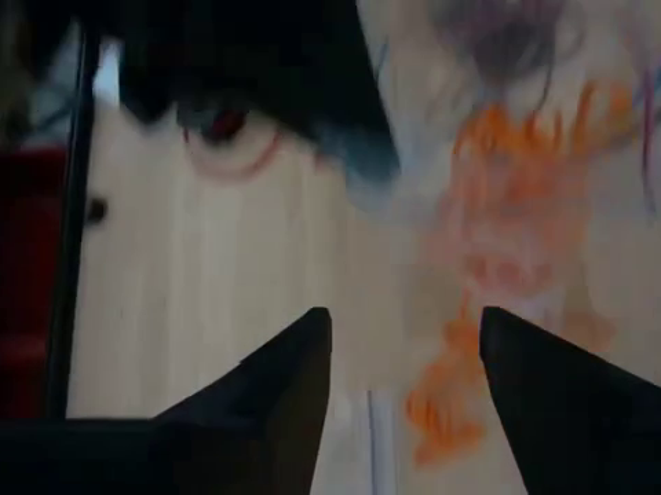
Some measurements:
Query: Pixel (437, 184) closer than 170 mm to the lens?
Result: no
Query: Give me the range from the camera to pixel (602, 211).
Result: 273 mm, roughly.
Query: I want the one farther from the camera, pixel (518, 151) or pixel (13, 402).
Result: Pixel (13, 402) is farther.
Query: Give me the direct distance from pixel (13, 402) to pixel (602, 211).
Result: It's about 1351 mm.
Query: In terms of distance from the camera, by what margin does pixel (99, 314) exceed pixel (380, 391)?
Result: 207 mm.
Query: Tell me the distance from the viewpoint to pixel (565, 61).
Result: Pixel (565, 61) sits about 304 mm away.
